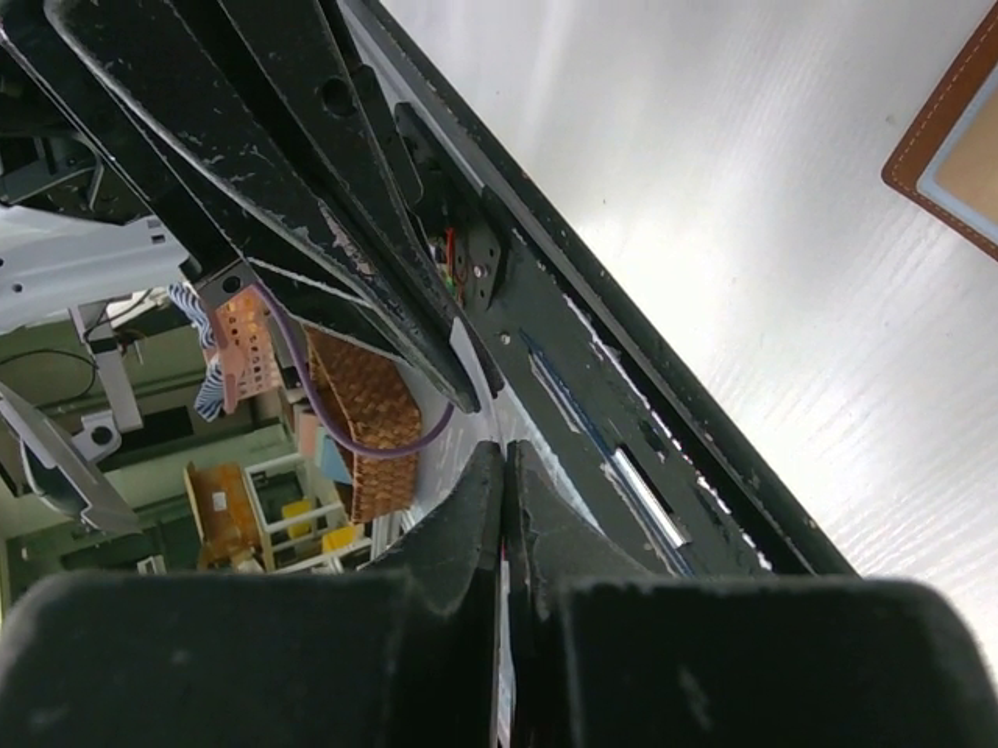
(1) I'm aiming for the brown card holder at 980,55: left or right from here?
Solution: right
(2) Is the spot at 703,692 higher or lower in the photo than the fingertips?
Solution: lower
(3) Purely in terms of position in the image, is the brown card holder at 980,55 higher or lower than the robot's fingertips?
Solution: higher
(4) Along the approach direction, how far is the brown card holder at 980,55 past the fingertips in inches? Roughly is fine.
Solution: 5 inches
